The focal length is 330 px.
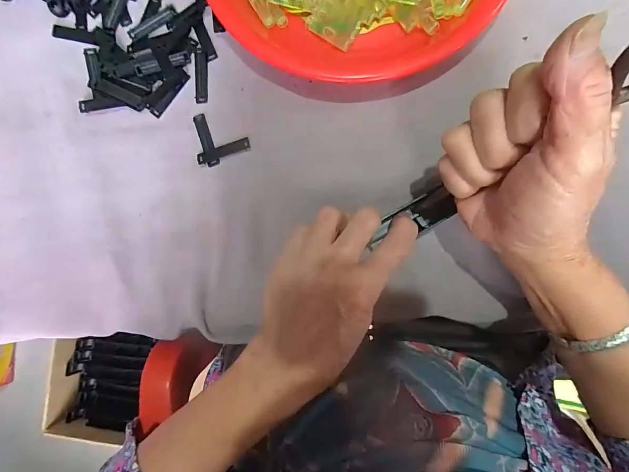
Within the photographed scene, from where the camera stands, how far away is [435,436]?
23.9 centimetres

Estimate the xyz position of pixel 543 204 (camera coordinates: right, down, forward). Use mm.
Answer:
(108, -15, 154)

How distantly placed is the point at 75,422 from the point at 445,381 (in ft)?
2.456

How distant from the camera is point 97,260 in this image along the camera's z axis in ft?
0.934

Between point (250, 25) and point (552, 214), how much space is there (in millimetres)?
256

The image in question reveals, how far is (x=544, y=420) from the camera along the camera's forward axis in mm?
281

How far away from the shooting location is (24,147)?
0.294 metres

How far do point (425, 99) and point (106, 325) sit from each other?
12.96 inches

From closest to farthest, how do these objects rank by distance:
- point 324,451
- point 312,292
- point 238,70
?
point 312,292, point 324,451, point 238,70

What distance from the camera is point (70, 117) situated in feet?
0.945

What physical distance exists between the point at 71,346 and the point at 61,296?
0.495 meters

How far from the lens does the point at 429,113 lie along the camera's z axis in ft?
0.859

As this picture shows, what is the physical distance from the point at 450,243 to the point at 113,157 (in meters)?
0.295

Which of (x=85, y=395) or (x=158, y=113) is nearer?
(x=158, y=113)

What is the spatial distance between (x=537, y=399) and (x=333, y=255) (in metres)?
0.239

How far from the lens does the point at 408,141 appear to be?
0.266m

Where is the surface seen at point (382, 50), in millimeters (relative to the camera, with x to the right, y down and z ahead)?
(57, -153, 270)

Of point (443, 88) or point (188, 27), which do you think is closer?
point (443, 88)

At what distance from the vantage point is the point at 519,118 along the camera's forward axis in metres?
0.155

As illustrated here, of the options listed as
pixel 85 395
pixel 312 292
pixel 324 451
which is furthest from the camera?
pixel 85 395

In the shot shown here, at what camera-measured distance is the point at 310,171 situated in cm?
27.1

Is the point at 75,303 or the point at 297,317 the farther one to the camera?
the point at 75,303

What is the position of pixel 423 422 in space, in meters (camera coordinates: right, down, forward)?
(0.080, 0.137, 0.242)
